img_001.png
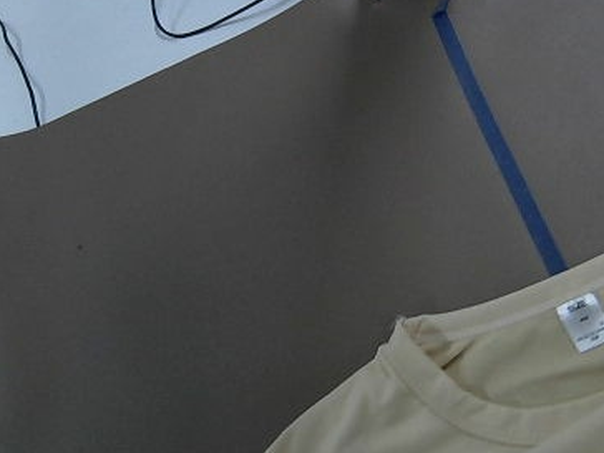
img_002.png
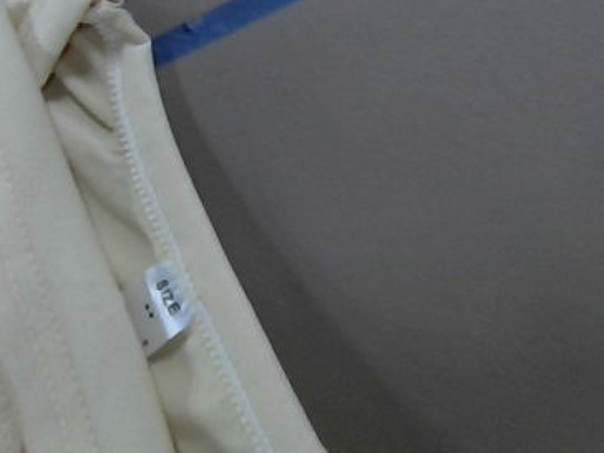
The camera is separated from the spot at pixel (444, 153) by 8.2 inches.
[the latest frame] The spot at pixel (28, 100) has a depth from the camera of 8.3 inches.
